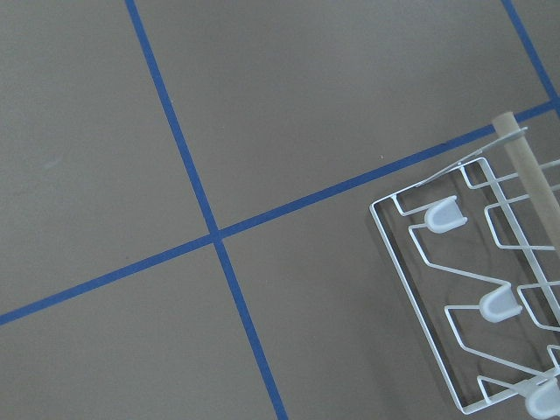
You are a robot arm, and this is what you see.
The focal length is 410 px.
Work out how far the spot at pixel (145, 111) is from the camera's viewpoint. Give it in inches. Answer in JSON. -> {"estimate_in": 18}
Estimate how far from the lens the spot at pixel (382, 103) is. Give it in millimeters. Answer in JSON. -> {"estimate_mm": 453}
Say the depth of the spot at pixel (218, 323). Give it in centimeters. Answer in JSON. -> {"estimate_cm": 43}
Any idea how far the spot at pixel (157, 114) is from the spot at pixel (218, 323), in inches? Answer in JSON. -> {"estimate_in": 10}
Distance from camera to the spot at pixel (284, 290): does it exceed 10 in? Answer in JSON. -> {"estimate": true}
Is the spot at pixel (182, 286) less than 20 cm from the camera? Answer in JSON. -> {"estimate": false}
